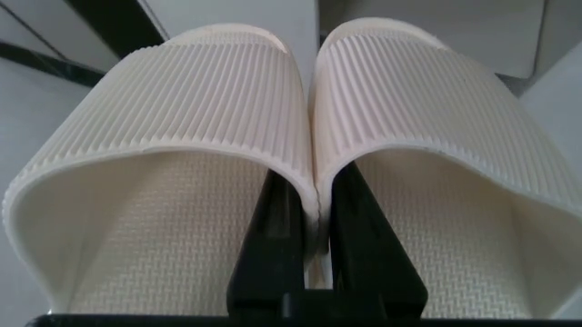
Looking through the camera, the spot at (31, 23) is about 20 in away.
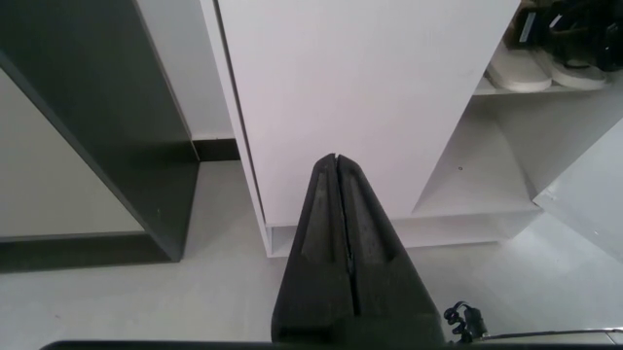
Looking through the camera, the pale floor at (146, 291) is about 23 in away.
